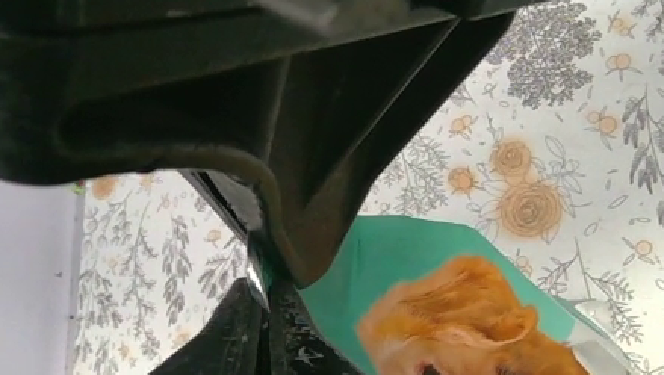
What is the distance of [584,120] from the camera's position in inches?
18.81

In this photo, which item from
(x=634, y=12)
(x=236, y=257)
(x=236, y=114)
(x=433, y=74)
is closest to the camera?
(x=236, y=114)

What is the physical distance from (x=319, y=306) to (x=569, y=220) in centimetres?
33.6

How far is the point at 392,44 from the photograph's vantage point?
10.6 centimetres

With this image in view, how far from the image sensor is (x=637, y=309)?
16.79 inches

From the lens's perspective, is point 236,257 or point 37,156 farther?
point 236,257

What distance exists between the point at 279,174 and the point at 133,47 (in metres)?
0.06

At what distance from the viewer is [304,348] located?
0.10 metres

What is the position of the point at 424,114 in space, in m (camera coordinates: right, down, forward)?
(0.018, -0.014, 0.133)

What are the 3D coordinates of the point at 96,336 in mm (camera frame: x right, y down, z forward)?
(-243, 153, 645)

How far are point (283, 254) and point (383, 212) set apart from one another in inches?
16.03

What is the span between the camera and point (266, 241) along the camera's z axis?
120mm

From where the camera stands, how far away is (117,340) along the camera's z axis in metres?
0.63

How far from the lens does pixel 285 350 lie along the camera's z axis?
0.325 ft

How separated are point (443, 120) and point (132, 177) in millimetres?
342

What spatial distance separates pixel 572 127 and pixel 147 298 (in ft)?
1.34

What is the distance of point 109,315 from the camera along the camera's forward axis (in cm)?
64.4

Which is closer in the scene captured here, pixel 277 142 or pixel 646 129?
pixel 277 142

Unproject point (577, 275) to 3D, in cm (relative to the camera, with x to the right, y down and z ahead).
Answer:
(16.3, 6.0, 44.9)

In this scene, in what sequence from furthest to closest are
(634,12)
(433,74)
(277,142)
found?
(634,12), (433,74), (277,142)

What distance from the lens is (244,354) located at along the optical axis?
0.317 feet

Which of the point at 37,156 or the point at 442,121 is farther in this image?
the point at 442,121

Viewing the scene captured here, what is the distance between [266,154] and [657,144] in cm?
43.2
